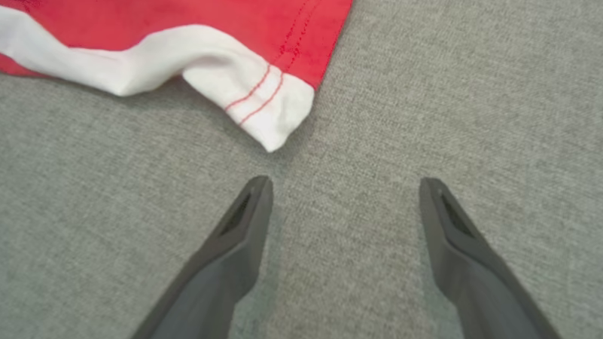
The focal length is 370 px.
Is it more than 48 millimeters from the camera to the surface at (499, 141)? Answer yes or no.
Yes
Is it more than 80 millimeters from the camera to the surface at (440, 85)? Answer yes or no.
Yes
Is it more than 300 millimeters from the camera to the surface at (421, 48)? Answer yes or no.
No
Is it more than 60 millimeters from the camera to the surface at (431, 92)? Answer yes or no.
Yes
